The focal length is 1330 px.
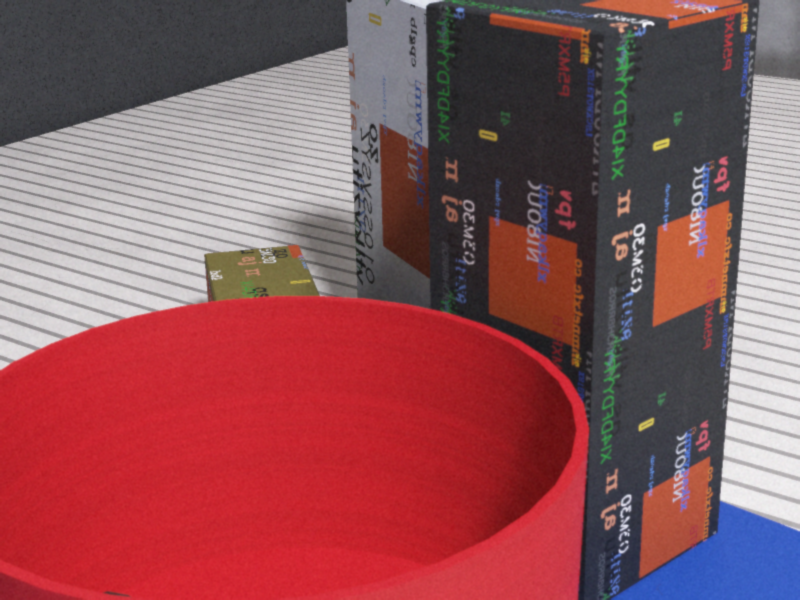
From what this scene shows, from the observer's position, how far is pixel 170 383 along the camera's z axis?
42.5 centimetres

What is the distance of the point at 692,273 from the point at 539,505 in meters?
0.133

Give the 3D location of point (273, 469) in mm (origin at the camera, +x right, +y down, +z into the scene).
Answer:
(-42, 57, 446)

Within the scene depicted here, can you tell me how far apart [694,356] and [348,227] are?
15.06 inches

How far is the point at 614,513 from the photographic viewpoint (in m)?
0.418

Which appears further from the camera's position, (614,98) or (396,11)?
(396,11)

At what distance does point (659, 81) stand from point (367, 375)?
132mm

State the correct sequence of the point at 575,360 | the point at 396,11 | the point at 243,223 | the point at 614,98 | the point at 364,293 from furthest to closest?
the point at 243,223
the point at 364,293
the point at 396,11
the point at 575,360
the point at 614,98

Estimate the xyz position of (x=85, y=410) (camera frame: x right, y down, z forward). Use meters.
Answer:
(-0.096, 0.034, 0.408)

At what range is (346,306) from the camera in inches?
16.65

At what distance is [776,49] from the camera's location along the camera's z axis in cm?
277.6

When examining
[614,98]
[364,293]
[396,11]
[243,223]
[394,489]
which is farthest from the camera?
[243,223]

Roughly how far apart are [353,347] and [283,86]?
2.369 ft

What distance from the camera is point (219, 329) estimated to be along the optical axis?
42.5 cm

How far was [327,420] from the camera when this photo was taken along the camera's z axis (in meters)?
0.439

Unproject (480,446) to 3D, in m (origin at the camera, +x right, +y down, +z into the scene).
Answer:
(0.025, 0.045, 0.413)

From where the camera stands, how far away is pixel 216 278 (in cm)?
59.9

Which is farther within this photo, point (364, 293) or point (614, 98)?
point (364, 293)

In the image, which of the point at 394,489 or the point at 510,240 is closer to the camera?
the point at 510,240

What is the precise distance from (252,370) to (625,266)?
0.126 meters

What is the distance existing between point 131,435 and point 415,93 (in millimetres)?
185

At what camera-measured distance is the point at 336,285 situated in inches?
27.42

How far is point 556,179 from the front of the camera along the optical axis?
38.0 centimetres
